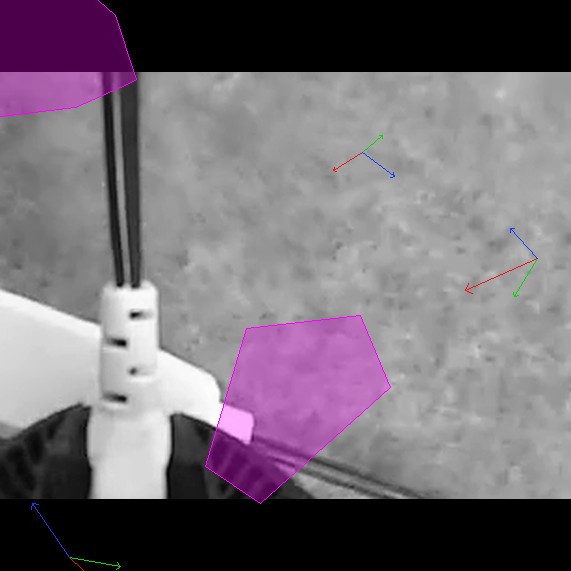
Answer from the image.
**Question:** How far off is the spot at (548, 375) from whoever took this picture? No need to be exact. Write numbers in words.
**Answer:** sixteen centimetres

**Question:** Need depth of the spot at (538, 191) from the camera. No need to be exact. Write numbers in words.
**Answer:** seventeen centimetres

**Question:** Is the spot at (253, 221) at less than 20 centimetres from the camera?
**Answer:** yes

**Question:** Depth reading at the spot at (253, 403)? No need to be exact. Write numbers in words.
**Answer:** fifteen centimetres

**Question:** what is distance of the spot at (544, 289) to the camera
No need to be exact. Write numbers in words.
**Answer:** sixteen centimetres

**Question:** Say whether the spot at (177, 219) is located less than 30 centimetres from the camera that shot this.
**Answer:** yes

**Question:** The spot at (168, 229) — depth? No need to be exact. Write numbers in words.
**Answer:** fifteen centimetres

